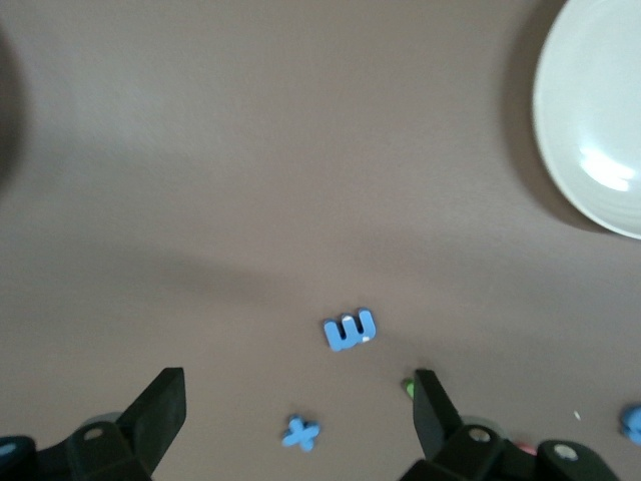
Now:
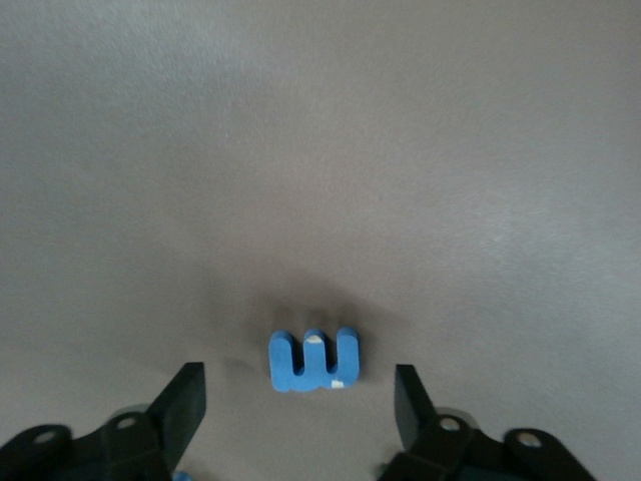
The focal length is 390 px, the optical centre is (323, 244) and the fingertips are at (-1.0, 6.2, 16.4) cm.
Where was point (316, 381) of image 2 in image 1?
[354, 340]
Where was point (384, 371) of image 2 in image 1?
[389, 326]
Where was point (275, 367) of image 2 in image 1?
[331, 338]
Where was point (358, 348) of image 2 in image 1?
[371, 316]
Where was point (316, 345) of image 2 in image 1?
[349, 320]
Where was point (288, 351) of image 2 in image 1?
[336, 327]
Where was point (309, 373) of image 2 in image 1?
[349, 336]
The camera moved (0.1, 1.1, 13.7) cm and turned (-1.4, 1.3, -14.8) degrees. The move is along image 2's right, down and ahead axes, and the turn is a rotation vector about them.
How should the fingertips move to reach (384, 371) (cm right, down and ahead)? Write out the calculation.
Match in image 1: (389, 326)
Lens distortion: small
Corrected for the turn = (389, 326) rotated by (1.4, -1.3, 14.8) degrees = (358, 329)
Disparity in y = 329 - 371 = -42 px
Pixels from centre = 329 - 244 = 85 px
Depth = (focal length * move down - pixels from centre * move ahead) / disparity = (390 * 1.1 - 85 * 13.7) / (-42) = (429 - 1164.5) / (-42) = -735.5 / (-42) = 17.5 cm
Right of the camera = (x - centre x) * depth / focal length = (384 - 323) * 17.5 / 390 = 2.7 cm
Down from the camera = (y - centre y) * depth / focal length = (371 - 244) * 17.5 / 390 = 5.7 cm
From the fingertips = (right, down, depth) - fingertips = (2.7, 5.7, 17.5) - (-1.0, 6.2, 16.4) = (3.7, -0.5, 1.1) cm
If I closed now, would that point be between the fingertips? maybe
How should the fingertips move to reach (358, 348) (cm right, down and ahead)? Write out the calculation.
Match in image 1: (371, 316)
Lens distortion: small
Corrected for the turn = (371, 316) rotated by (1.4, -1.3, 14.8) degrees = (343, 315)
Disparity in y = 315 - 348 = -33 px
Pixels from centre = 315 - 244 = 71 px
Depth = (focal length * move down - pixels from centre * move ahead) / disparity = (390 * 1.1 - 71 * 13.7) / (-33) = (429 - 972.7) / (-33) = -543.7 / (-33) = 16.5 cm
Right of the camera = (x - centre x) * depth / focal length = (358 - 323) * 16.5 / 390 = 1.5 cm
Down from the camera = (y - centre y) * depth / focal length = (348 - 244) * 16.5 / 390 = 4.4 cm
From the fingertips = (right, down, depth) - fingertips = (1.5, 4.4, 16.5) - (-1.0, 6.2, 16.4) = (2.5, -1.8, 0.1) cm
If I closed now, would that point be between the fingertips? maybe
